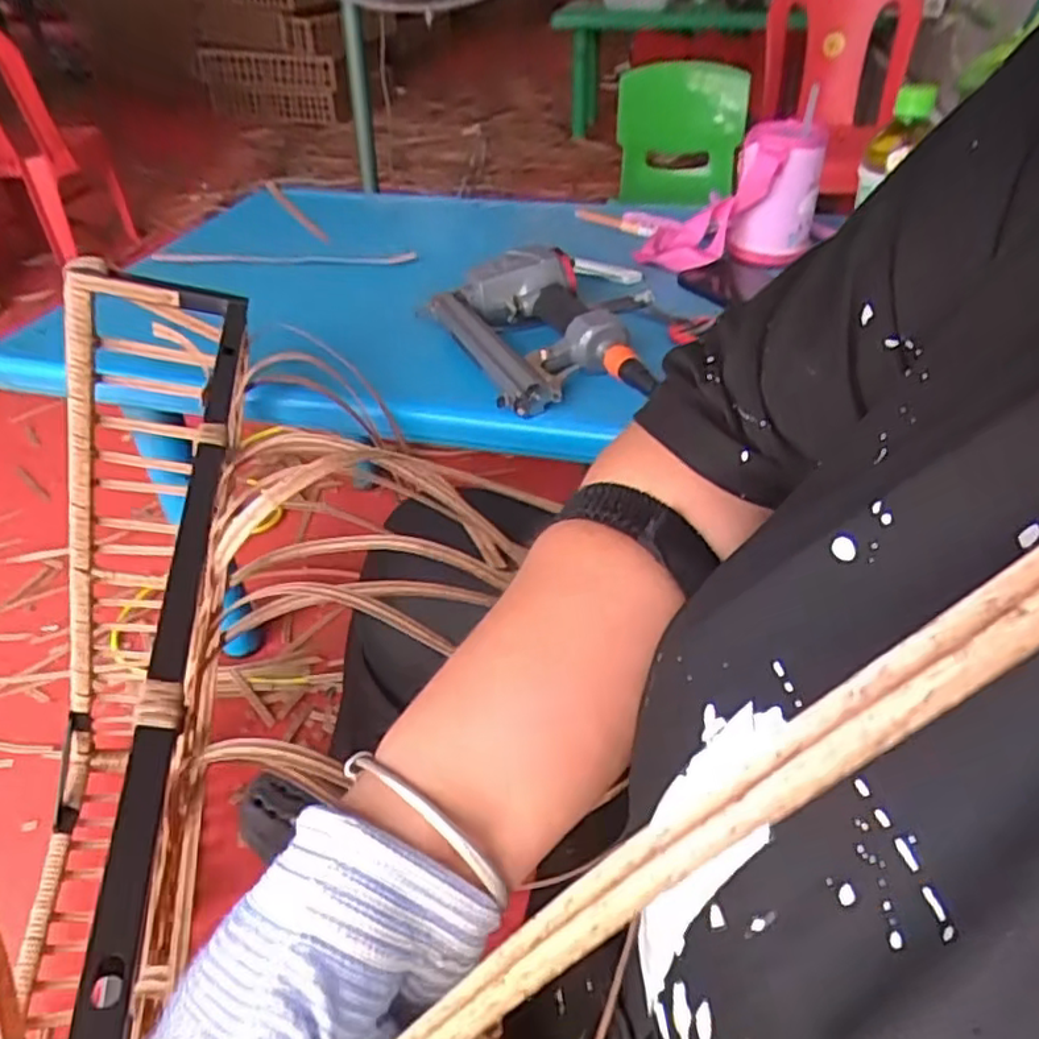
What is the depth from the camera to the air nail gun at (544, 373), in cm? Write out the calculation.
Opposite edges: (532, 246), (645, 396)
Real span parallel to the image plane ~ 17.6 cm
Span in the image = sqrt((645 - 532)**2 + (396 - 246)**2) = 188 px
Focal length ~ 780 px
Distance from the camera = focal length * real span / span in the image = 780 * 17.6 / 188 = 73.0 cm
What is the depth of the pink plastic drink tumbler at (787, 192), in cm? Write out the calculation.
Opposite edges: (789, 118), (761, 266)
Real span parallel to the image plane ~ 17.4 cm
Span in the image = sqrt((789 - 761)**2 + (266 - 118)**2) = 151 px
Distance from the camera = focal length * real span / span in the image = 780 * 17.4 / 151 = 89.9 cm
